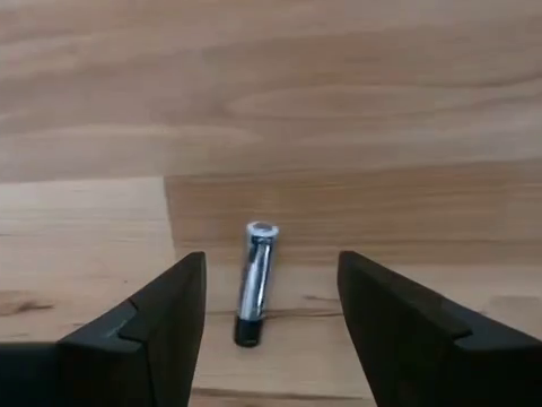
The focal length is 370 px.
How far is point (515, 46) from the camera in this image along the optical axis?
3.79 inches

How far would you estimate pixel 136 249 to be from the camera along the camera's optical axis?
12.8cm

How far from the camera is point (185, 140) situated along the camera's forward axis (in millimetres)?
113

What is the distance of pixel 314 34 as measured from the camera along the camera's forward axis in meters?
0.100

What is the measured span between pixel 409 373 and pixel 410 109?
0.221 ft

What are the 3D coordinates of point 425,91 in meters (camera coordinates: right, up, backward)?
(0.041, 0.030, -0.102)

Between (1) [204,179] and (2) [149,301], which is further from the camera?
(1) [204,179]

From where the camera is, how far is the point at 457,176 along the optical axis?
0.108 m

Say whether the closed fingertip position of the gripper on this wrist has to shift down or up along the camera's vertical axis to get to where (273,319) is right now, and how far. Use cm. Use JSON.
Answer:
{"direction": "down", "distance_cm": 2.2}

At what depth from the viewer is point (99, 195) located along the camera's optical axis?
0.401ft

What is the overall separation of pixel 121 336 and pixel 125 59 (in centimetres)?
8.3

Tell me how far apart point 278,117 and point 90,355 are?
83mm

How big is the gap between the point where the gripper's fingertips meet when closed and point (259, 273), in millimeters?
14

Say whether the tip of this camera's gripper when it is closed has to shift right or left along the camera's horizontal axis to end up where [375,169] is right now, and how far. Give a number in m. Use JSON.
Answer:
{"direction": "right", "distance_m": 0.028}

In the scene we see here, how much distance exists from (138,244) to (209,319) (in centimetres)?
3.8

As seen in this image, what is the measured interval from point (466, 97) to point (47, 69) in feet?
0.402

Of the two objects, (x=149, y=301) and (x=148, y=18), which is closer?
(x=149, y=301)

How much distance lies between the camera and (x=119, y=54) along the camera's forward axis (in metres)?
0.106

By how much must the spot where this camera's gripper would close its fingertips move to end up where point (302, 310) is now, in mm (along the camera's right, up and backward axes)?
(8, -18, -19)

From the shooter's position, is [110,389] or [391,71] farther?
[391,71]

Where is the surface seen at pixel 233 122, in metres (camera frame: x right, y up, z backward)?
(-0.012, 0.024, -0.110)

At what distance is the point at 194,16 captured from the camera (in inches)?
3.97

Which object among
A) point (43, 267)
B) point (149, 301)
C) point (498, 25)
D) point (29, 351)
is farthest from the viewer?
point (43, 267)

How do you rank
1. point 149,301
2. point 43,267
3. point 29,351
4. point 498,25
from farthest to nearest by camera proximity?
1. point 43,267
2. point 498,25
3. point 149,301
4. point 29,351

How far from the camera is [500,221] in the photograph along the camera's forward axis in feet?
0.364

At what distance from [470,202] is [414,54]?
4.5 centimetres

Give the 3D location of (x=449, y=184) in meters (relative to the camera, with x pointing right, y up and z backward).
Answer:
(0.051, 0.005, -0.109)
